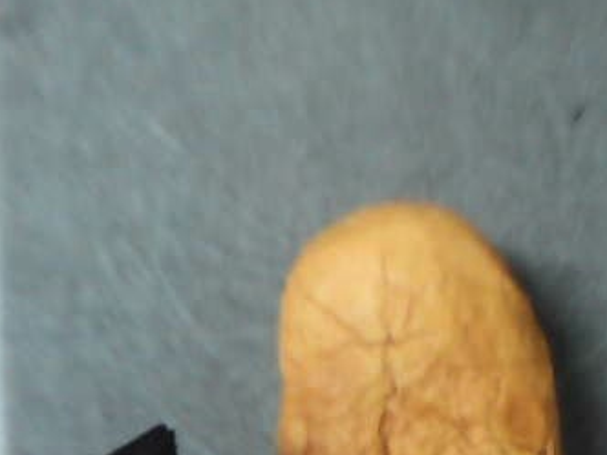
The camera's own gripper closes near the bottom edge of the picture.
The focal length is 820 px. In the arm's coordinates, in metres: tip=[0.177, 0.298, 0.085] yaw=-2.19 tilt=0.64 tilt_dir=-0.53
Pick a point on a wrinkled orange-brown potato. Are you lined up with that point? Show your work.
Wrinkled orange-brown potato: at (417, 433)
Where the gripper would land if lowered straight down: (420, 453)
Error right in the picture ~ -0.001 m
Error up in the picture ~ 0.003 m
Picture right, in the arm's axes = (cos(yaw), sin(yaw)) = (cos(-2.19), sin(-2.19)) = (-0.580, -0.814)
Picture up, in the arm's axes = (-sin(yaw), cos(yaw)) = (0.814, -0.580)
Move = error right * picture right + error up * picture up = -0.001 * (-0.580, -0.814) + 0.003 * (0.814, -0.580) = (0.003, -0.001) m
Goal = tip + move = (0.177, 0.298) + (0.003, -0.001) = (0.180, 0.297) m
Distance to move = sqrt(0.003**2 + (-0.001)**2) = 0.003 m
Lined up (within 0.02 m)? 0.003 < 0.02, so yes
